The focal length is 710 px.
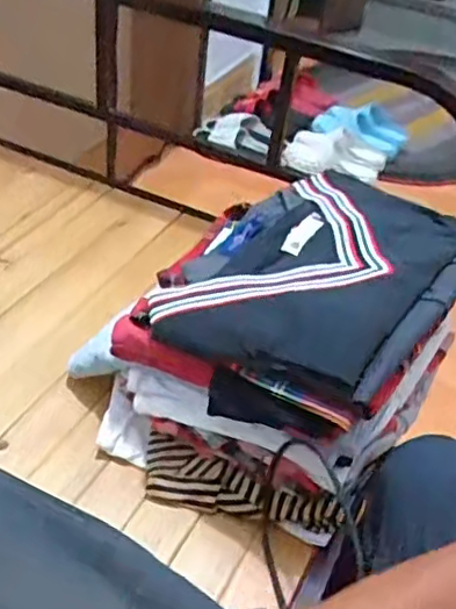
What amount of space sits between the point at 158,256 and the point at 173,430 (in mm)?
353

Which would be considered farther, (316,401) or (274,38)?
(274,38)

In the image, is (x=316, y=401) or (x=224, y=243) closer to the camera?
(x=316, y=401)

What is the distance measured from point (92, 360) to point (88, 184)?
15.26 inches

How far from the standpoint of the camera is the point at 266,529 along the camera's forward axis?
58.9 cm

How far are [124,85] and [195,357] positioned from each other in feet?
3.505

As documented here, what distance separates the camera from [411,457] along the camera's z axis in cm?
58.1

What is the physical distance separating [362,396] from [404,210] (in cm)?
26.5

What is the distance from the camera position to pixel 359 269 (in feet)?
2.078

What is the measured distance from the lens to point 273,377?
1.771 ft

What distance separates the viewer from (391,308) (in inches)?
23.28

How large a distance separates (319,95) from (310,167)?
1.734 ft

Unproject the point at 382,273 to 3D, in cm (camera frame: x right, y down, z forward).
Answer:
(13.5, -2.6, 62.2)

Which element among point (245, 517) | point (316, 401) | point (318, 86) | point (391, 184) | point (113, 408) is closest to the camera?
point (316, 401)

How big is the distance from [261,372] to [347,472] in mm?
110

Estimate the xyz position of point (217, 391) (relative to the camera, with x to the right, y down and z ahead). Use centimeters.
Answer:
(-0.8, 7.0, 57.2)

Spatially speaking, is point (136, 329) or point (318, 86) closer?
point (136, 329)

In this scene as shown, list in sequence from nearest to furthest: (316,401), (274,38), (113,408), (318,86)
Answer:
(316,401), (113,408), (274,38), (318,86)

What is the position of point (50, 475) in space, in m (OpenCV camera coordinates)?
(-0.159, 0.153, 0.623)

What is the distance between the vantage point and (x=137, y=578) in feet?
1.734

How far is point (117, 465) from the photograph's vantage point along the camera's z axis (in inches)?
24.64

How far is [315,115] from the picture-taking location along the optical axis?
236.5cm

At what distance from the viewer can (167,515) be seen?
23.49 inches
